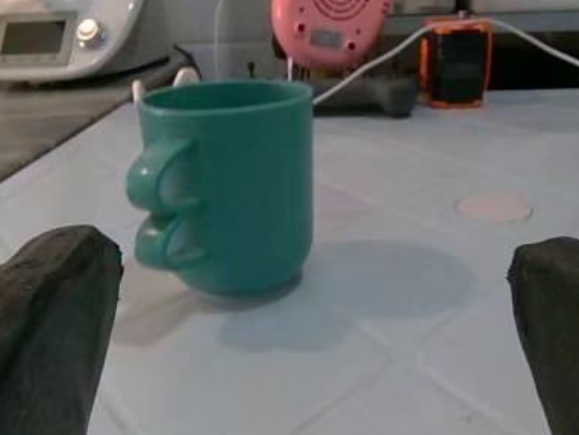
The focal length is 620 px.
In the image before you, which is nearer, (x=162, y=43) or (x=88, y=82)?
(x=88, y=82)

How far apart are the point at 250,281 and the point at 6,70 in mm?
671

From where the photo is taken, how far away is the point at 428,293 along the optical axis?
0.296 m

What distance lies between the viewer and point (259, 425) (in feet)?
0.702

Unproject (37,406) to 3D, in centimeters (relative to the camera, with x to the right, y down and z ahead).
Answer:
(-2.8, 2.1, 6.8)

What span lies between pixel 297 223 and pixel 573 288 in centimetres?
20.8

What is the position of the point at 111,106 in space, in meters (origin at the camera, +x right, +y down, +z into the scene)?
(-0.209, -0.129, 0.727)

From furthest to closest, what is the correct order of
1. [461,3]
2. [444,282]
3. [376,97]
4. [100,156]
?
1. [461,3]
2. [376,97]
3. [100,156]
4. [444,282]

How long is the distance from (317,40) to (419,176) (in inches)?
10.49

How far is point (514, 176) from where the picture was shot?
449 mm

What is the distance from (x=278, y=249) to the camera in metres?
0.282

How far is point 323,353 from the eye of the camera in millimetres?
252

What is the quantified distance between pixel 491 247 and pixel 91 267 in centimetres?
29.0

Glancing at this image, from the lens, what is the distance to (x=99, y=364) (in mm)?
94

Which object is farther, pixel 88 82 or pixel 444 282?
pixel 88 82

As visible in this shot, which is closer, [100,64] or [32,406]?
[32,406]

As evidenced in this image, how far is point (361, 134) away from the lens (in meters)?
0.571

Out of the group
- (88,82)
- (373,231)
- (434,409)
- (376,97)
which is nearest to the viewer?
(434,409)

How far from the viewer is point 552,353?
89 mm

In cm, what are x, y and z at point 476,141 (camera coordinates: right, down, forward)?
(16.2, -6.5, 53.7)

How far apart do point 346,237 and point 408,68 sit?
1.248 ft

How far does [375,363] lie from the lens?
0.805ft

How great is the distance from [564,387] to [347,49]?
0.622 meters
